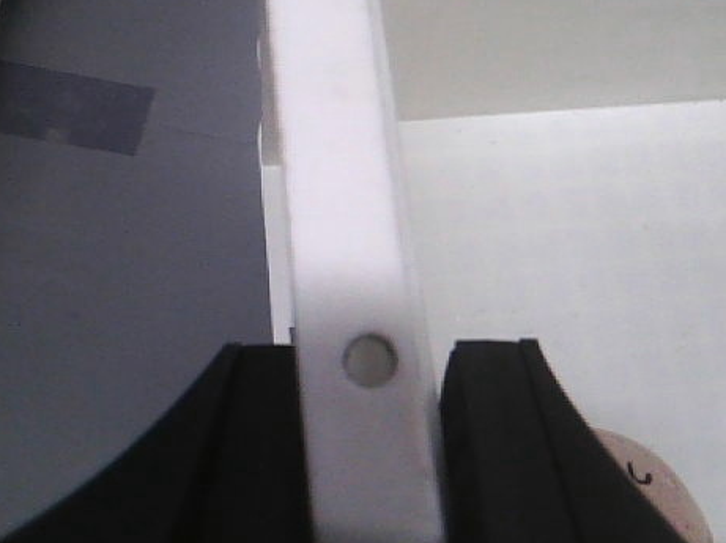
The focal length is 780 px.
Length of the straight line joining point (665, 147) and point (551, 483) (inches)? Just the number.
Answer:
12.6
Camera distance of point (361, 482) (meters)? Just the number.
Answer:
0.082
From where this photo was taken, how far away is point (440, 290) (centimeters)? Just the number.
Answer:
33.5
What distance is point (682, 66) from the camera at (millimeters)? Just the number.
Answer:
336
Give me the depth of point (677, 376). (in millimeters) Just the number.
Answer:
326
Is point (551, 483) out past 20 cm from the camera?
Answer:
no
